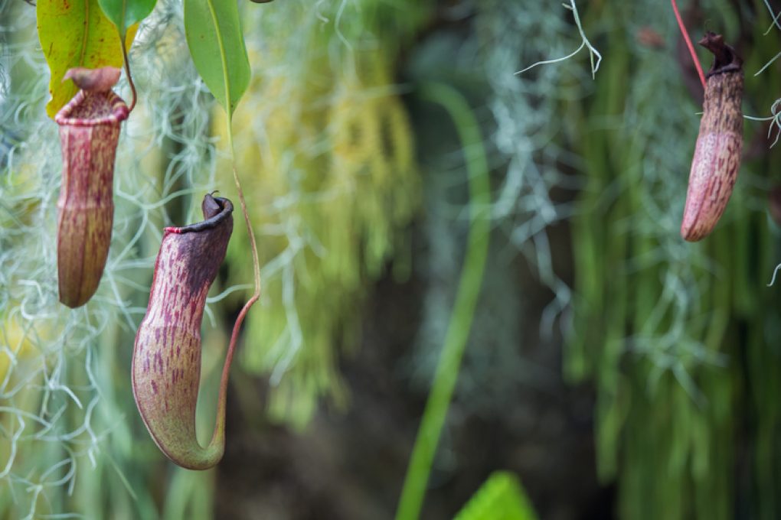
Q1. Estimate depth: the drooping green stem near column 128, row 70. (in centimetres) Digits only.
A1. 55.8

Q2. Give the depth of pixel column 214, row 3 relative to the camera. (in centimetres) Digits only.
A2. 60.4

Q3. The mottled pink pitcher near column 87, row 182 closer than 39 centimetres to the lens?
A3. No.

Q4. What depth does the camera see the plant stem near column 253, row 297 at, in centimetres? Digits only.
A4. 55.3

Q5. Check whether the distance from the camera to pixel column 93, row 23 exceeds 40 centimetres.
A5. Yes.

